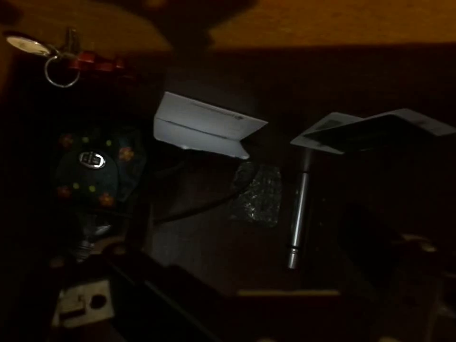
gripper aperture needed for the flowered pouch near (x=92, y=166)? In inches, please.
3.4 inches
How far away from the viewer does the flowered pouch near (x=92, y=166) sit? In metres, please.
0.343 metres
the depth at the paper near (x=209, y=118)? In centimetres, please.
31.5 centimetres
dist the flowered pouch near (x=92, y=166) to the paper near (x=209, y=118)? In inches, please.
4.9 inches
